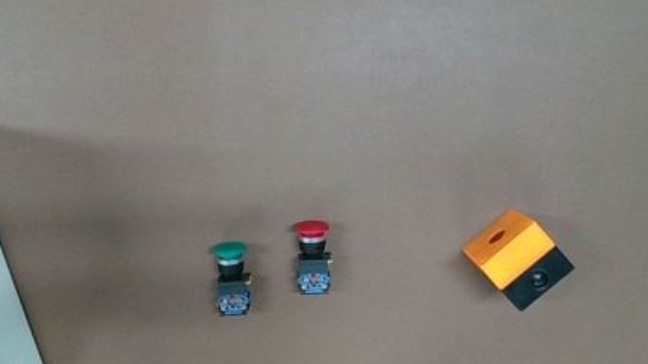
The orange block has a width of 2.8 in.
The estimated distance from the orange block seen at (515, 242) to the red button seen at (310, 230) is 8.3 in.
